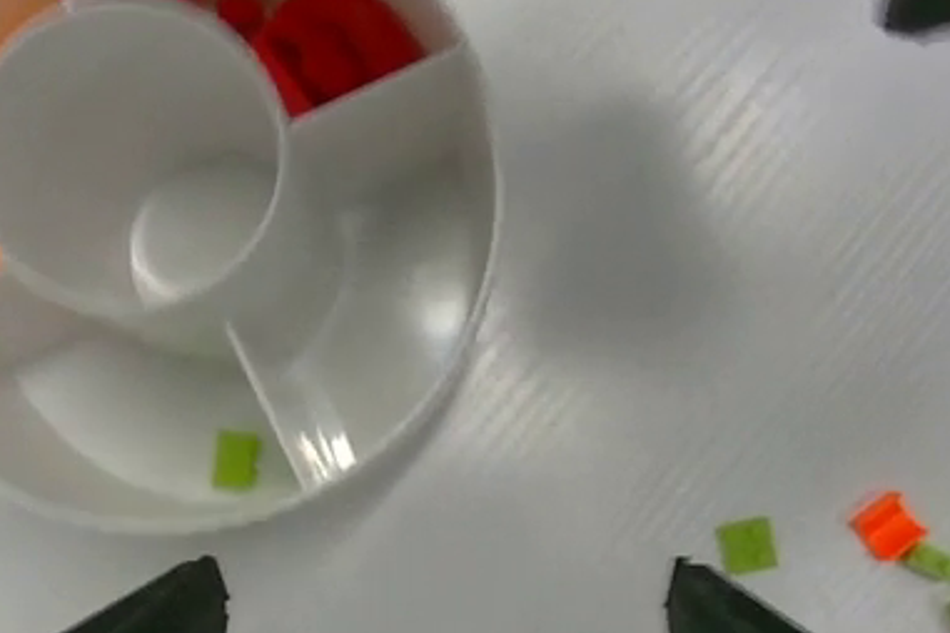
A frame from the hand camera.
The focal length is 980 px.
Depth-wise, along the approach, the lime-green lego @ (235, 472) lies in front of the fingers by 0.10 m.
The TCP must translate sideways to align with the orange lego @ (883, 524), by 0.13 m to the right.
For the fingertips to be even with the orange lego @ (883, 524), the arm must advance 0.10 m.
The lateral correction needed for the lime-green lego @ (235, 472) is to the left.
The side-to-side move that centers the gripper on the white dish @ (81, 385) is 0.11 m to the left.
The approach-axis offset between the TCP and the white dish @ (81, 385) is 0.12 m.
